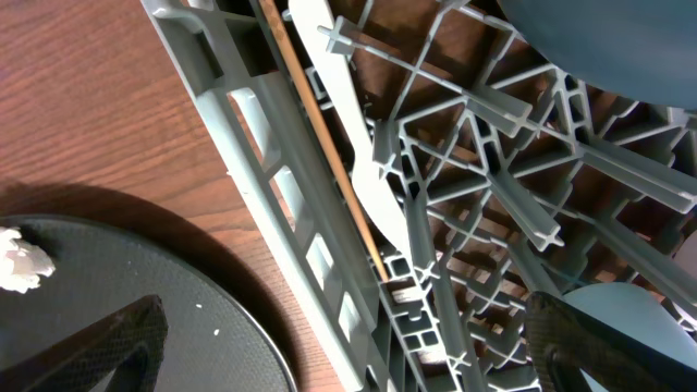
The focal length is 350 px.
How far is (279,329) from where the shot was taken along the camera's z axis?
0.303 m

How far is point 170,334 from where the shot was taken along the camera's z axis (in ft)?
1.039

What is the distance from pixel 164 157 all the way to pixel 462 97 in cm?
20.6

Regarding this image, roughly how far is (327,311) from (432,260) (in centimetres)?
5.5

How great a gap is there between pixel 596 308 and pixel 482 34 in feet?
0.529

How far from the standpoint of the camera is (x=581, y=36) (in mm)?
129

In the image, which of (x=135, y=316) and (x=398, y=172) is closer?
(x=135, y=316)

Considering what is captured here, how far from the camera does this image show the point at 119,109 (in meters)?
0.246

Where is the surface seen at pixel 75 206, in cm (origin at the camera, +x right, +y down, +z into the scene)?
(-21.6, 1.0, 28.1)

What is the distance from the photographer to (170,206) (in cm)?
27.0

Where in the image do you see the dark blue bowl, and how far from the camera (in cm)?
(610, 44), 12.4 cm

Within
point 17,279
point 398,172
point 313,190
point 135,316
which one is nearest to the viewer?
point 135,316

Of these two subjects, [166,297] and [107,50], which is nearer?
[107,50]

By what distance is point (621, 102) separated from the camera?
0.190 meters

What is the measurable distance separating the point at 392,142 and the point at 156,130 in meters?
0.169

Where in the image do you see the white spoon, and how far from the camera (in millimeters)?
(374,193), 215 millimeters

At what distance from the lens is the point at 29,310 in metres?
0.326

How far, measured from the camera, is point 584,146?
197 millimetres

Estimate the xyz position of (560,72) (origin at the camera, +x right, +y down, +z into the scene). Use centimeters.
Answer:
(11.6, -6.6, 18.8)
